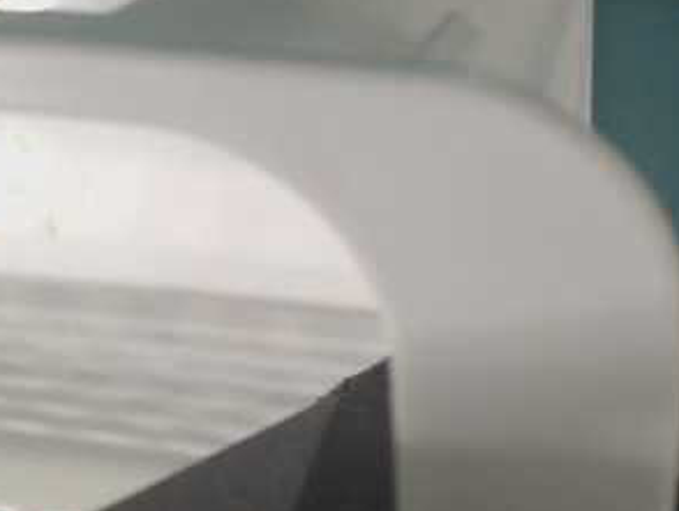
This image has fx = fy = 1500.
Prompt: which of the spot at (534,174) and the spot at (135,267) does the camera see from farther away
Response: the spot at (135,267)

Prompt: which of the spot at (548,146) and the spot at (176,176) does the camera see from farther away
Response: the spot at (176,176)

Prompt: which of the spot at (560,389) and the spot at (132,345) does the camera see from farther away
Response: the spot at (132,345)

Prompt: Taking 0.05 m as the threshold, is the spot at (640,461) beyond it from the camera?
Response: yes

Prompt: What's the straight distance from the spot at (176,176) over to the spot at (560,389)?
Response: about 0.14 m

